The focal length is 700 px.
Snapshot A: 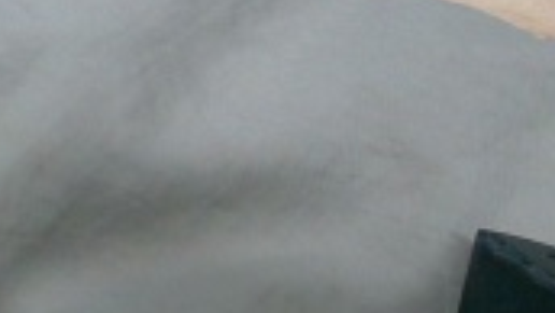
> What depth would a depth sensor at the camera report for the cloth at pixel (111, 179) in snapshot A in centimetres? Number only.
8.5
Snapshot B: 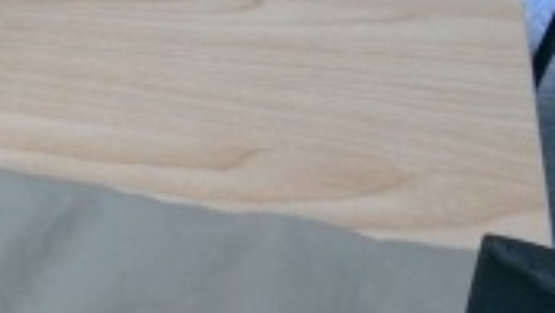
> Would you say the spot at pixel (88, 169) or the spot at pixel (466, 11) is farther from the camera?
spot at pixel (466, 11)
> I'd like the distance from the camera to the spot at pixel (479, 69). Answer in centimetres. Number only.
29.6
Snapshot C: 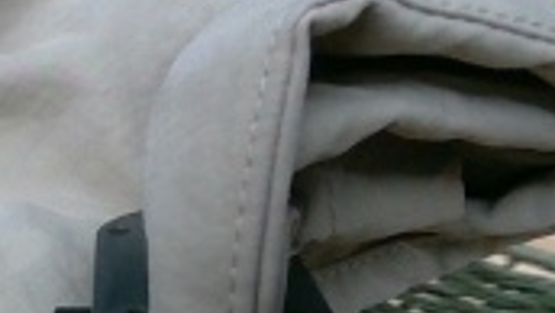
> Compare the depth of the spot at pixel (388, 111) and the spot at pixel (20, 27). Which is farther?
spot at pixel (20, 27)
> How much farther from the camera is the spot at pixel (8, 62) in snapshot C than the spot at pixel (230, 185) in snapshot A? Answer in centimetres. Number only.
6.5
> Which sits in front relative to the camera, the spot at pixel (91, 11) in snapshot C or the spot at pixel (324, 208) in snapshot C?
spot at pixel (324, 208) in snapshot C
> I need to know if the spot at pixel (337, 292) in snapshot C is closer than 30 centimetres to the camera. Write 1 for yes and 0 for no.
1
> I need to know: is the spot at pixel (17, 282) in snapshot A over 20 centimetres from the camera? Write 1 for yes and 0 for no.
0
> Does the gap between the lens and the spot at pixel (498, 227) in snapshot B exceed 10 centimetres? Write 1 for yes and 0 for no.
1
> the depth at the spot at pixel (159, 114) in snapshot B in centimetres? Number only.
26.3
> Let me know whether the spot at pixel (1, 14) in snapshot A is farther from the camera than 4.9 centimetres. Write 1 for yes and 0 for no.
1
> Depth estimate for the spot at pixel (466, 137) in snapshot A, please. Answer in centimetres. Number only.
10.1
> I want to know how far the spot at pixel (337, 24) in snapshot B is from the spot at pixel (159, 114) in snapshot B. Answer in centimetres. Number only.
9.2
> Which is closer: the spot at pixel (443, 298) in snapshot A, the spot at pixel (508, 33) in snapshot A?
spot at pixel (443, 298) in snapshot A
